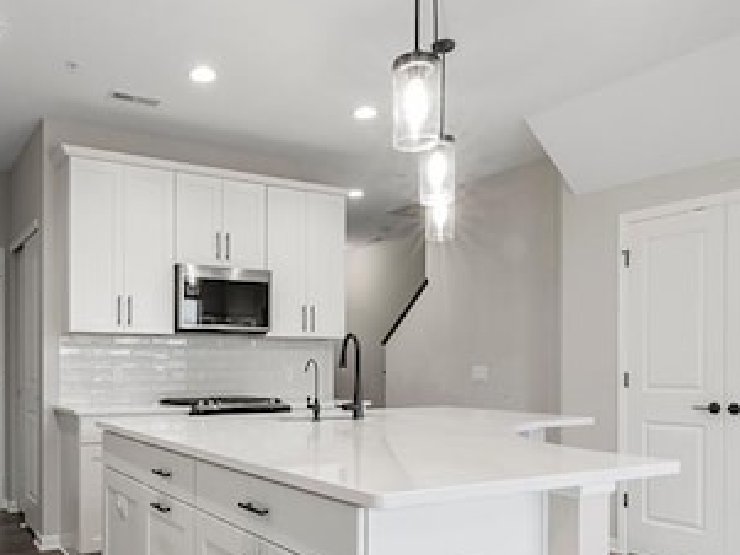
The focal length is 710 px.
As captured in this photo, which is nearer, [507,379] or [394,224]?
[507,379]

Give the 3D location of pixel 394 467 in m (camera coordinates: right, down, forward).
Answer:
(0.05, 0.45, 1.64)

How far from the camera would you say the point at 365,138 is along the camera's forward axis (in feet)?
17.2

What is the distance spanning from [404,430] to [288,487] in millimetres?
1104

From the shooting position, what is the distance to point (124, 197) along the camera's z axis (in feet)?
14.7

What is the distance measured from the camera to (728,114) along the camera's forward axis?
425cm

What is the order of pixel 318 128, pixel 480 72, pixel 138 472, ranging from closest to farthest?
pixel 138 472
pixel 480 72
pixel 318 128

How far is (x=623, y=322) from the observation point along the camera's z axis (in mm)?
4758

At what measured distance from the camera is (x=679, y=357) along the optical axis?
14.7ft

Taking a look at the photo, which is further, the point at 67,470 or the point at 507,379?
the point at 507,379

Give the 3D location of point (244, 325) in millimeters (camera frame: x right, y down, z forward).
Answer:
(-879, 341, 4856)

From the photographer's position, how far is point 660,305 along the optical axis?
4605 millimetres

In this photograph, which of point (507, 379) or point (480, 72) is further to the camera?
point (507, 379)

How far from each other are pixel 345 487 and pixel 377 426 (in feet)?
4.92

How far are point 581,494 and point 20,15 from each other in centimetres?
312

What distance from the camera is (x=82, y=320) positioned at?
4194 mm

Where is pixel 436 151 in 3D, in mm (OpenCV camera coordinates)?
(231, -469, 2973)

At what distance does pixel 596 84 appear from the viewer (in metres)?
4.45

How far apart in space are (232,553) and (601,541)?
91 centimetres

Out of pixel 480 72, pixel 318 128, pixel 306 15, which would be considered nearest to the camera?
pixel 306 15

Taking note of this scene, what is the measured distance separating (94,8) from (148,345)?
2.30m

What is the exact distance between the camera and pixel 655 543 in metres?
4.47

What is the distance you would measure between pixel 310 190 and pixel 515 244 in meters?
1.69
